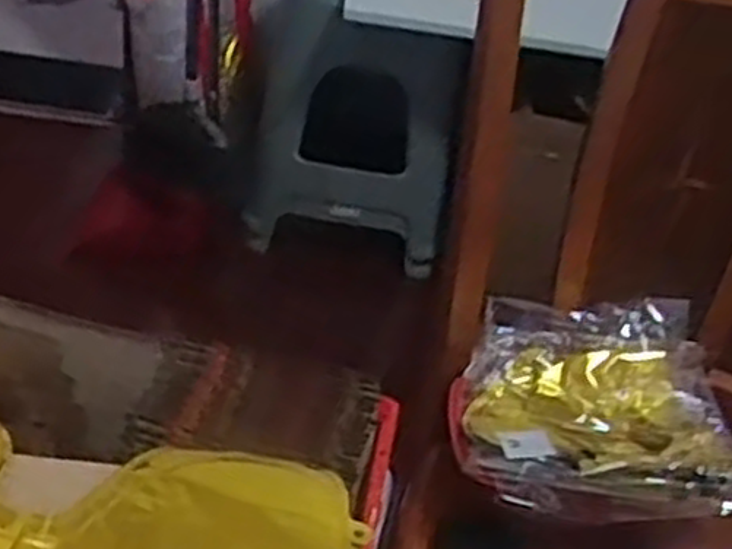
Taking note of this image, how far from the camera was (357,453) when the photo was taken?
946 millimetres

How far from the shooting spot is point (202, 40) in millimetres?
1983

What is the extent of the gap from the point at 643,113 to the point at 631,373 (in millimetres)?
267

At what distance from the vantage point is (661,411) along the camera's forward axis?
1.10m

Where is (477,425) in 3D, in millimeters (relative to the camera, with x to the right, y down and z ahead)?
(104, 143, 1012)

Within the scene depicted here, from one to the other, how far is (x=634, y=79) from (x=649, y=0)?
9.6 cm

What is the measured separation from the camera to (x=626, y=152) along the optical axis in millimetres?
1118

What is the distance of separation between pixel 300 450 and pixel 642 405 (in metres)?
0.38

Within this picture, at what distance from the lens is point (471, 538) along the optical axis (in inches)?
37.89

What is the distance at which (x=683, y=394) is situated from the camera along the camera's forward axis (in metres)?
1.14

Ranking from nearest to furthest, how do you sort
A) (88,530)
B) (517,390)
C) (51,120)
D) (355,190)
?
(88,530), (517,390), (355,190), (51,120)

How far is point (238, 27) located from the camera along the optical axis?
7.349ft

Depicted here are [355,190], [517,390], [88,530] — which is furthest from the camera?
[355,190]

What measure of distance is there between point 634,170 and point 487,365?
25.8 centimetres

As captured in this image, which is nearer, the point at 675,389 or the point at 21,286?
the point at 675,389

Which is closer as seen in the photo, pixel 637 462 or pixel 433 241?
pixel 637 462

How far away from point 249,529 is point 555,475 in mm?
485

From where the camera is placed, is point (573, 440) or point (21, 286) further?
point (21, 286)

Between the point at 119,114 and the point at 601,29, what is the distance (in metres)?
1.06

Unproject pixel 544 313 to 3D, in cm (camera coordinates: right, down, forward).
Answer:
(18.5, 4.0, 111.8)

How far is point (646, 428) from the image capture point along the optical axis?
1.06 metres

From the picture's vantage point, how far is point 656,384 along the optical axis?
1129 mm

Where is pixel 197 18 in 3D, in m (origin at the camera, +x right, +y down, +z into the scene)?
(-0.304, -0.465, 1.921)
